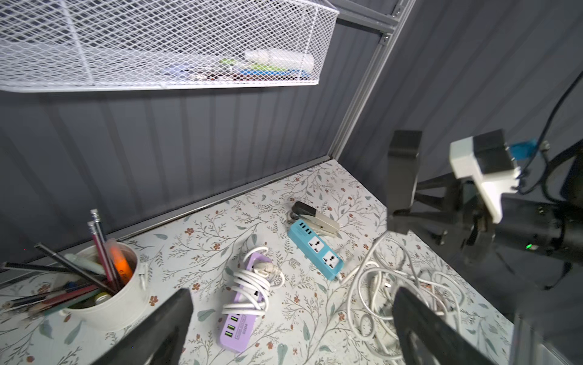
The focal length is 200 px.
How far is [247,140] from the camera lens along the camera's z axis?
1.780ft

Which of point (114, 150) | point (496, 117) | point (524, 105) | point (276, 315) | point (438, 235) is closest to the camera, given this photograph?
point (438, 235)

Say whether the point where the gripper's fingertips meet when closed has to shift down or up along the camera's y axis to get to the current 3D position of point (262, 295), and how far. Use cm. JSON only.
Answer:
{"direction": "down", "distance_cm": 15.4}

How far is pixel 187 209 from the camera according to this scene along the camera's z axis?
532mm

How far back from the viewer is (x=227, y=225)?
52.5cm

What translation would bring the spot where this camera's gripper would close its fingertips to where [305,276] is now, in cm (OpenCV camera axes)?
(3.5, 16.2, 39.6)

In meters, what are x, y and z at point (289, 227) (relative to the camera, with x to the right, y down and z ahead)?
(-0.006, 0.119, 0.570)

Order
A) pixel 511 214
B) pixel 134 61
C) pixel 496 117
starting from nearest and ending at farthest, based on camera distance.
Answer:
pixel 134 61
pixel 511 214
pixel 496 117

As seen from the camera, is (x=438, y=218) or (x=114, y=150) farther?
(x=114, y=150)

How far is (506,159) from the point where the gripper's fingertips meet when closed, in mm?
235

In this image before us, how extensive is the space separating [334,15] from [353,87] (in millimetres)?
410

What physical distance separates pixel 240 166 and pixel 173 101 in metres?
0.252

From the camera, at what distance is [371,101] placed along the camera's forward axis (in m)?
0.726

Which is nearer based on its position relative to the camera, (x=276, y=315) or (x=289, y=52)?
(x=289, y=52)

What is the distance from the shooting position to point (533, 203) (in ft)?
0.764

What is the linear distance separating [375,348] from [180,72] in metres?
0.576

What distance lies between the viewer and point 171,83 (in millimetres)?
231

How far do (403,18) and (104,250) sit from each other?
84.5 cm

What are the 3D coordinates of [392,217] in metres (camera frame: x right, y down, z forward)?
(0.148, 0.049, 0.300)

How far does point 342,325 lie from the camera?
44.1cm

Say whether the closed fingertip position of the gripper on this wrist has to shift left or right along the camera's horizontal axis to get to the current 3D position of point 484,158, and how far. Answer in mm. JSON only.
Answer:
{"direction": "right", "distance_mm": 189}

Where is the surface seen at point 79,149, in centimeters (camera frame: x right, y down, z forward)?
(-33.8, -4.9, 32.5)

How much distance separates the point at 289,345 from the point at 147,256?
1.089 feet

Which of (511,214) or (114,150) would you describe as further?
(114,150)

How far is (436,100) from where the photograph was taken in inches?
22.97

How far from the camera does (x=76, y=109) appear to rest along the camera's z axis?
293 mm

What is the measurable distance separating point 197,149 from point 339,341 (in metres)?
0.488
